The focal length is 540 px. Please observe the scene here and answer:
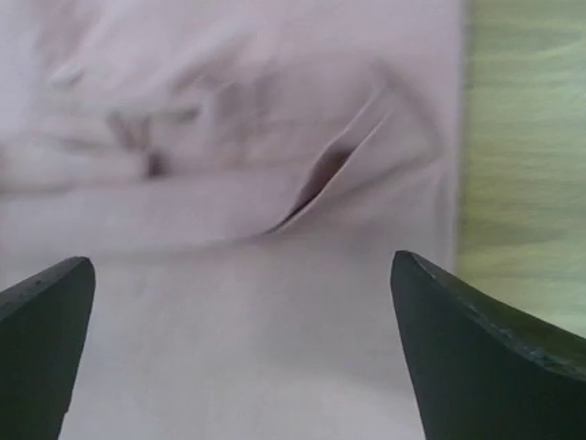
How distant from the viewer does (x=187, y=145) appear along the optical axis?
24.3cm

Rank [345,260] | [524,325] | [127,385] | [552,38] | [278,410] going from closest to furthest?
[524,325], [552,38], [345,260], [278,410], [127,385]

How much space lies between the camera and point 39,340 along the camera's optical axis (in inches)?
4.37

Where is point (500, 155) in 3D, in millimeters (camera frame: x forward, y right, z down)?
(205, 78, -25)

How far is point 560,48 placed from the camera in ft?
0.631

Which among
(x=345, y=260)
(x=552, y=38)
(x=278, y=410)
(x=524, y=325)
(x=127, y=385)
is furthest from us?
(x=127, y=385)

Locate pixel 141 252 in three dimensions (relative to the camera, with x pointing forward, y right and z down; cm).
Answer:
(26.1, -7.5, 1.6)

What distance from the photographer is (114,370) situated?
28.1 centimetres

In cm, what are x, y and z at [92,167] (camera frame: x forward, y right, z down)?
(26.0, -10.0, -2.6)

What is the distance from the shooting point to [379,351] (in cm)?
23.5

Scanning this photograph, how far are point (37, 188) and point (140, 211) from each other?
0.064 m

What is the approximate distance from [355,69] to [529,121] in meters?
0.068

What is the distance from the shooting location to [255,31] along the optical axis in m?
0.223

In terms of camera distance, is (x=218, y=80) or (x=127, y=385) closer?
(x=218, y=80)

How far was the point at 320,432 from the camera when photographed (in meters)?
0.251

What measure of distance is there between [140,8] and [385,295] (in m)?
0.168

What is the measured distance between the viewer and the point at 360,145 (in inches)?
8.66

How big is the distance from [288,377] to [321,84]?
132mm

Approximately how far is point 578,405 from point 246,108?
0.615 ft

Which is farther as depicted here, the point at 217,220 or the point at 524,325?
the point at 217,220

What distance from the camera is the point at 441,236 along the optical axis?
0.218m

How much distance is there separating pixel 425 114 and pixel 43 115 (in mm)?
187
